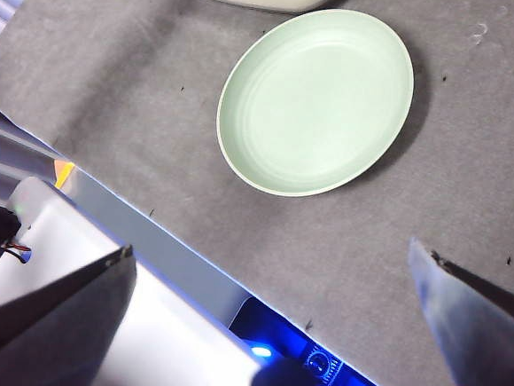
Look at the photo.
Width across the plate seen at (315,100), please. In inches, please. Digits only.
7.7

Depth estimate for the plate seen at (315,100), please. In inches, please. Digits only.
15.8

